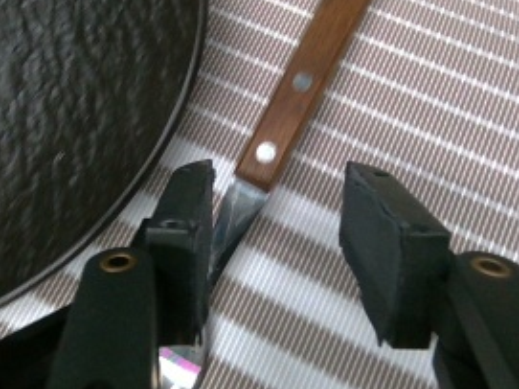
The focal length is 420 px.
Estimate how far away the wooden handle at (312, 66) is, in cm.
14.3
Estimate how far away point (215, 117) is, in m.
0.151
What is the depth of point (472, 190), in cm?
13.7
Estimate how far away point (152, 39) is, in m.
0.141
